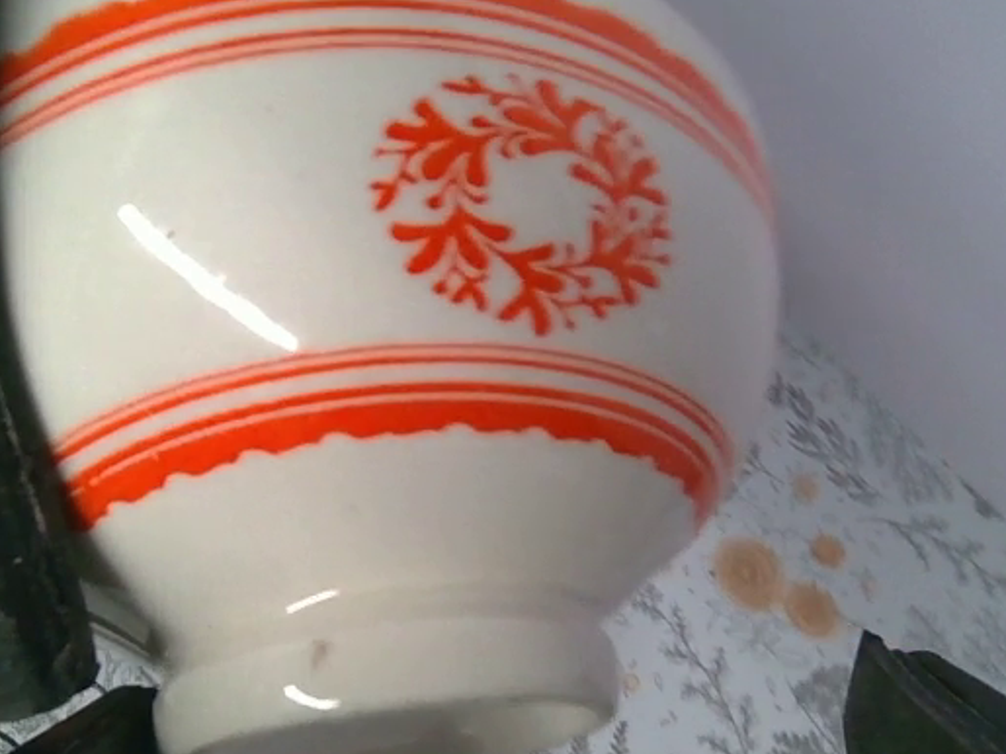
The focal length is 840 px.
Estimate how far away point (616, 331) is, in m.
0.077
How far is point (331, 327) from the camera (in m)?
0.068
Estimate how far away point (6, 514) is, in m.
0.068
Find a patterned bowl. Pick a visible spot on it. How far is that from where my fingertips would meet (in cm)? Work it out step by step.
Where the fingertips would meet: pixel (509, 729), depth ≈ 9.5 cm
Patterned bowl: pixel (370, 188), depth ≈ 6.8 cm
Forward = object depth - fingertip depth = 6.8 - 9.5 = -2.7 cm
Right of the fingertips ≈ -1.2 cm
Down from the fingertips ≈ -5.4 cm
Total distance = √(forward² + right² + down²) = √((-2.7)² + (-1.2)² + (-5.4)²) = 6.2 cm
